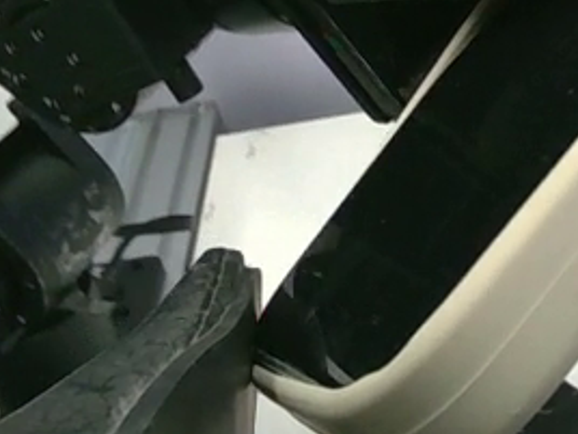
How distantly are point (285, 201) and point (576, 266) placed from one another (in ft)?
1.694

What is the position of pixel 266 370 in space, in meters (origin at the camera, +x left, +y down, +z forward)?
(0.002, 0.018, 0.113)

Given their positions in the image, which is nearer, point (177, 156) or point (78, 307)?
point (78, 307)

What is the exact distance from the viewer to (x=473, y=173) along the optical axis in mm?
113

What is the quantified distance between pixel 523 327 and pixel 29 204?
1.104 feet

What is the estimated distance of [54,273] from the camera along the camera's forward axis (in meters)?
0.400

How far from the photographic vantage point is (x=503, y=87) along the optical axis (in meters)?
0.117

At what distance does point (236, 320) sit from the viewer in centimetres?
11.5

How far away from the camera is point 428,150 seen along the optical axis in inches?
4.67

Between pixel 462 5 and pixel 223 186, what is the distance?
1.598 feet

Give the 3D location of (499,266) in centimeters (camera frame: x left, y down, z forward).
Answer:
(-1.9, 0.4, 8.5)

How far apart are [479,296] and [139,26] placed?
0.218 metres

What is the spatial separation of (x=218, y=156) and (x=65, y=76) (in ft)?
1.195

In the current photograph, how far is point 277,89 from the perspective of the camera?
0.707m

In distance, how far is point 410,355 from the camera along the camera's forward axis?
0.287 feet

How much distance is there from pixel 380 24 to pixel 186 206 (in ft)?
1.474

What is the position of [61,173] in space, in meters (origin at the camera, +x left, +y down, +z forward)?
(0.098, -0.019, 0.412)

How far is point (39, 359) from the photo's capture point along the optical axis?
43.7 cm

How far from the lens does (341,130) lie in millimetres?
656
